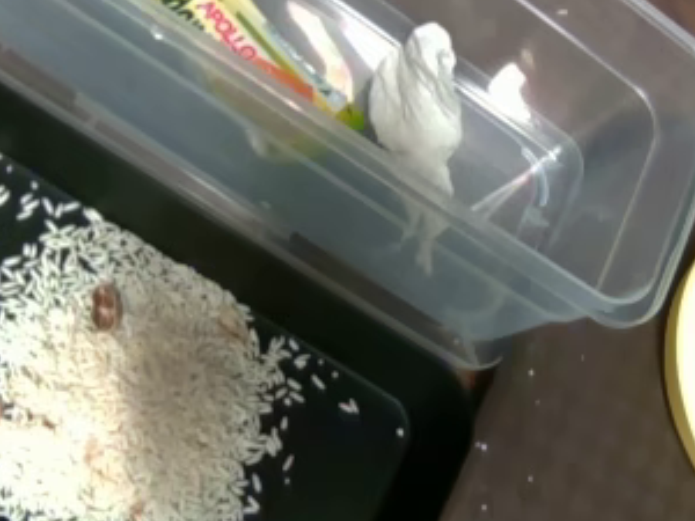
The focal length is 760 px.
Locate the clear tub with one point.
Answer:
(656,218)

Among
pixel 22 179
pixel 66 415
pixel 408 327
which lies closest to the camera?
pixel 66 415

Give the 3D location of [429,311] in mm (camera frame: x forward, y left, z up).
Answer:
(327, -36, -22)

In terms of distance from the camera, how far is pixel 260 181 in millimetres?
300

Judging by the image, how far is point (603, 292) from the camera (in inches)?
10.70

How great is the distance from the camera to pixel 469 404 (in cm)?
30.1

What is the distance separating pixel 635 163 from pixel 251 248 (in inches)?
6.63

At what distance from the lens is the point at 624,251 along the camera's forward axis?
286 mm

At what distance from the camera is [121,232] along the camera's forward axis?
0.303 meters

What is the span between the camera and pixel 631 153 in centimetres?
33.0

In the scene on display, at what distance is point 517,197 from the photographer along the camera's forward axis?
0.372 m

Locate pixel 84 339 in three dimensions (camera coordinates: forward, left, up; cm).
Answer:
(28.7, 10.0, -3.0)

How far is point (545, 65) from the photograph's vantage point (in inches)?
13.68

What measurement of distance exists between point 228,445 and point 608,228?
7.01 inches

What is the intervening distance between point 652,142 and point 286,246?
0.532ft

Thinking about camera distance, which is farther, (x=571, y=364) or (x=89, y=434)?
(x=571, y=364)

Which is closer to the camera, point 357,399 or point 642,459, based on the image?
point 357,399

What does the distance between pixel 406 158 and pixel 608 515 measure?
18.7cm
